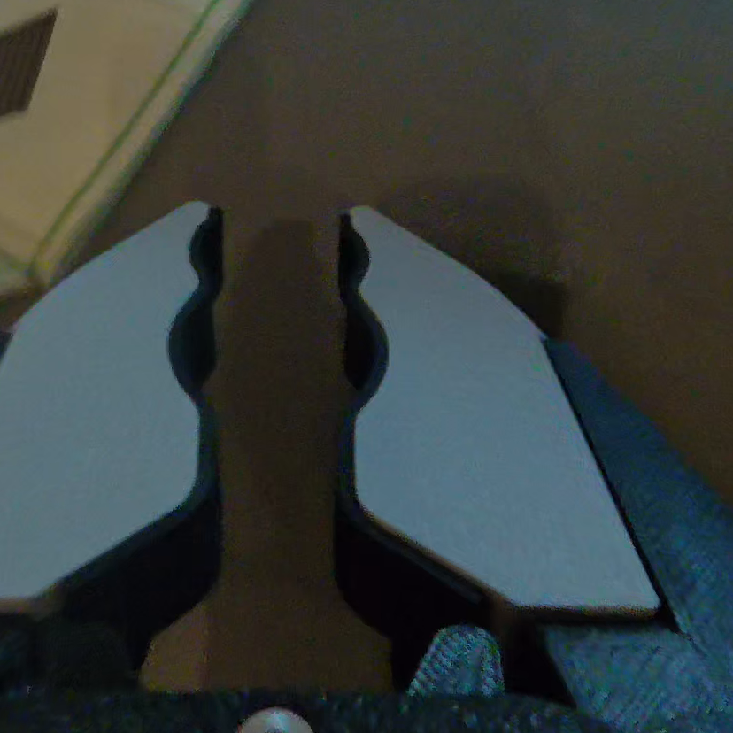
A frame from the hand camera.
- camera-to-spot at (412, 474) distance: 8 cm
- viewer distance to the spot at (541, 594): 7 cm
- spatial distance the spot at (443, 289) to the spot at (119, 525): 6 cm
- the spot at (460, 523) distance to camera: 7 cm
